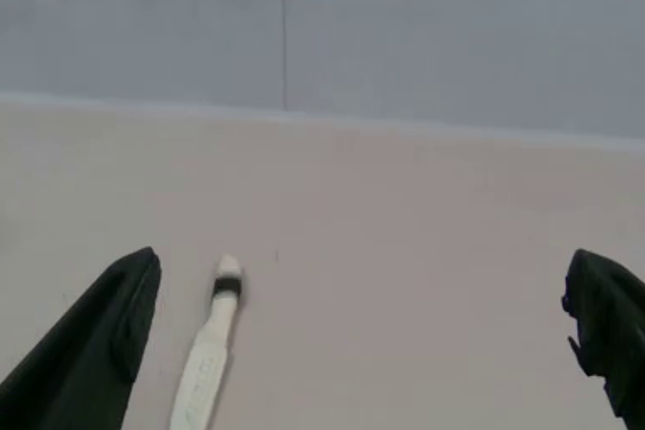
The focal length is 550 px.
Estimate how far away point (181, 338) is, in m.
0.399
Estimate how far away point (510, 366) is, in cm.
39.5
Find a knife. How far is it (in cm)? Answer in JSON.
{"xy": [206, 365], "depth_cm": 37.5}
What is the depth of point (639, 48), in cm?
67.2
